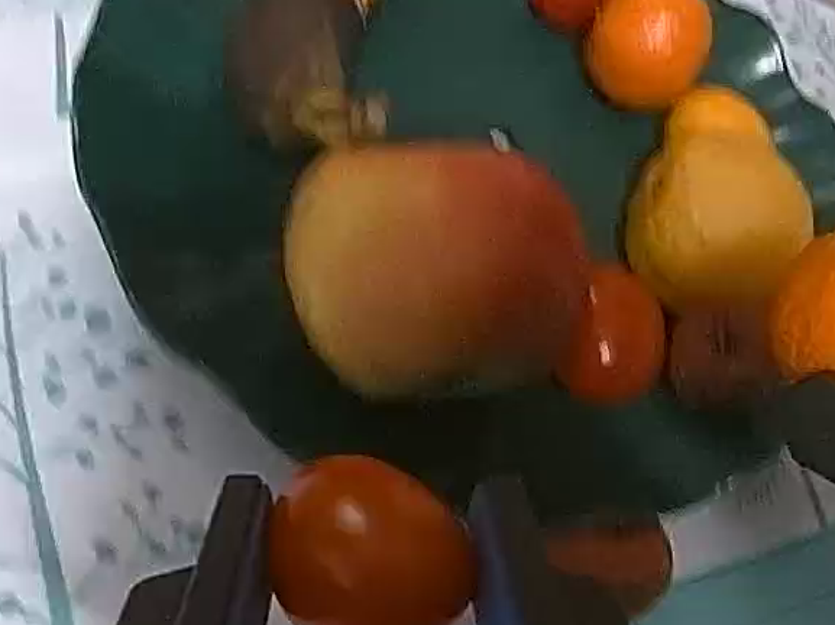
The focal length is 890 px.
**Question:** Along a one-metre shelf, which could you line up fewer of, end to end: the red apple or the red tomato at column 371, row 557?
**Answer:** The red apple.

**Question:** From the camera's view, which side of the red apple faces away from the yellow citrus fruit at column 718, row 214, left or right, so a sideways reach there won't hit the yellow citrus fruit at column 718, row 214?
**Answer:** Left.

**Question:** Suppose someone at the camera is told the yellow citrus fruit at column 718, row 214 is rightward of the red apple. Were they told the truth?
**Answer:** Yes.

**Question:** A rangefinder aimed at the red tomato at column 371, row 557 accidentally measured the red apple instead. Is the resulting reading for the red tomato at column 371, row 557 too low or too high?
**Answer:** Too high.

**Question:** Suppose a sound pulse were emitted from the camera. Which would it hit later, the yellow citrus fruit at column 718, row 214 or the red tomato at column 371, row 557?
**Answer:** The yellow citrus fruit.

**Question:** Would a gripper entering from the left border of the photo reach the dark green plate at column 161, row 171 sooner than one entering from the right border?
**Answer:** Yes.

